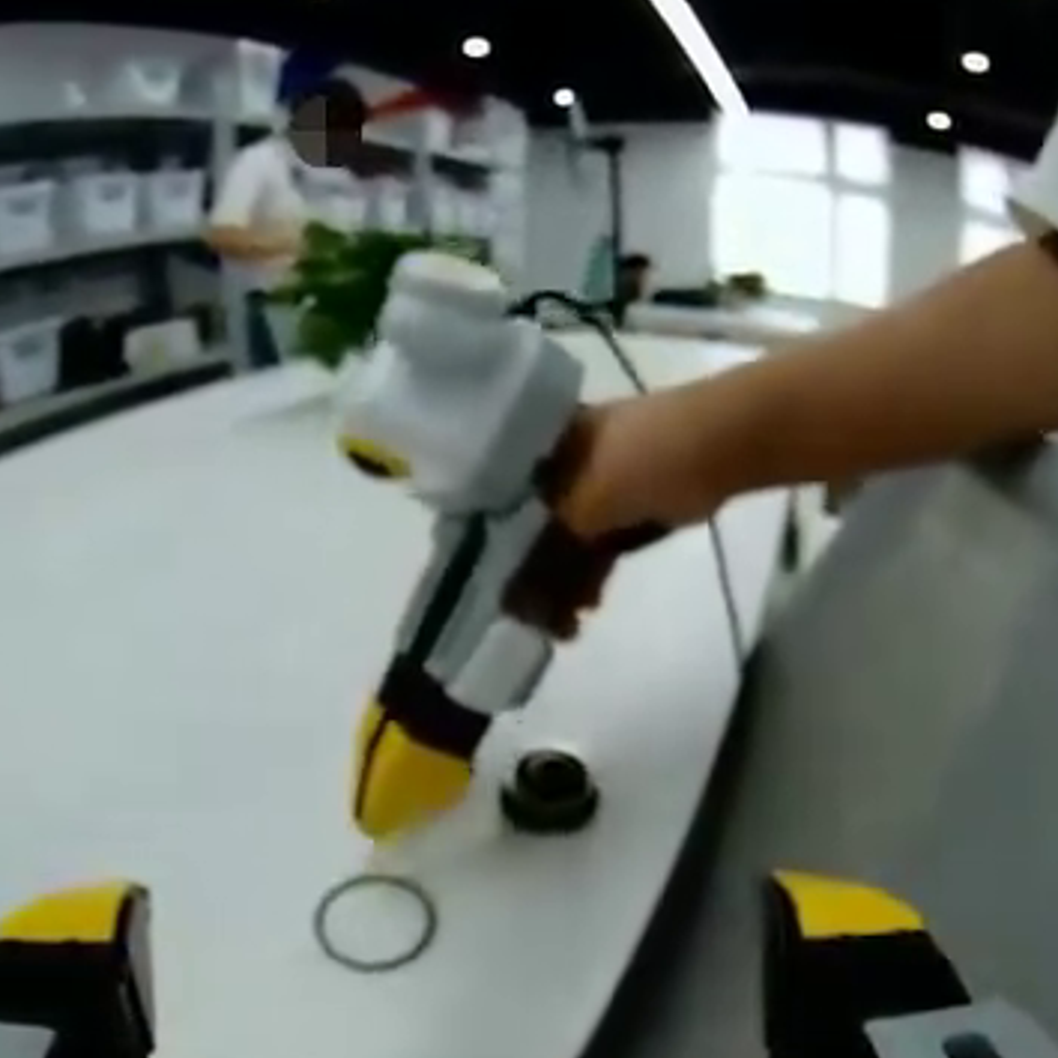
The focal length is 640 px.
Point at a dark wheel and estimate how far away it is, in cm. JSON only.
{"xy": [548, 790], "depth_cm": 25.0}
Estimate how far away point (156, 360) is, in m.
2.321
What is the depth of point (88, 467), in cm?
80.4
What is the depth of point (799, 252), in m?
3.785
